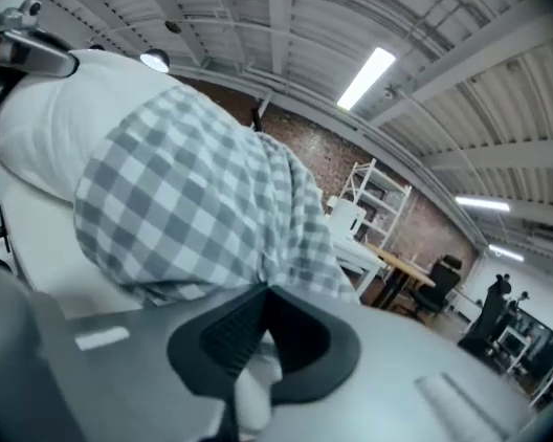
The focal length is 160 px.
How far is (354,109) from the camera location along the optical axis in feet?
8.025

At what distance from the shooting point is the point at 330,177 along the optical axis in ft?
9.628

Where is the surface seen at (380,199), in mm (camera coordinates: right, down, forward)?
(2199, -425, 3004)

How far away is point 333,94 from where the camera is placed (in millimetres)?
2347

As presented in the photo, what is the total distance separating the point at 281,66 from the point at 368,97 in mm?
1524

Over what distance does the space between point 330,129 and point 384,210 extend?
1896 millimetres

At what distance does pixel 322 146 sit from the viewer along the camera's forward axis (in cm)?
281.3

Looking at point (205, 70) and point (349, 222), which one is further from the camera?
point (205, 70)

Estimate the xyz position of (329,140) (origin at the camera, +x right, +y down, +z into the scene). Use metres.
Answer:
(1.043, -1.544, 2.790)

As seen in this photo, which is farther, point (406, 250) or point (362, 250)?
point (406, 250)

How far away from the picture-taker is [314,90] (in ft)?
8.080

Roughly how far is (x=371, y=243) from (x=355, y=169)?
1.628m

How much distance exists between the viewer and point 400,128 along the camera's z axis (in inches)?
87.85

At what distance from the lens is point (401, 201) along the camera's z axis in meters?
2.947

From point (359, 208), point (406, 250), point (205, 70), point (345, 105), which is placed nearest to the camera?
point (359, 208)

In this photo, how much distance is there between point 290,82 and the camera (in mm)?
2071

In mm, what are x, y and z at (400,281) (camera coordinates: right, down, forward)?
(1498, 744, 1604)

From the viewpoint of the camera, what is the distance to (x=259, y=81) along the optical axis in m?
2.416

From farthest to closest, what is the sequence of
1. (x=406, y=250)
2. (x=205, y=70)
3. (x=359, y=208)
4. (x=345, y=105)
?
1. (x=406, y=250)
2. (x=205, y=70)
3. (x=345, y=105)
4. (x=359, y=208)

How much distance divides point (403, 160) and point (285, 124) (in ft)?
8.481

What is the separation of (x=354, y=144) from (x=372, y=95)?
3.274 ft

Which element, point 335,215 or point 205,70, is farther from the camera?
point 205,70

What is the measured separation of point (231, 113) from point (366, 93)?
2483 mm
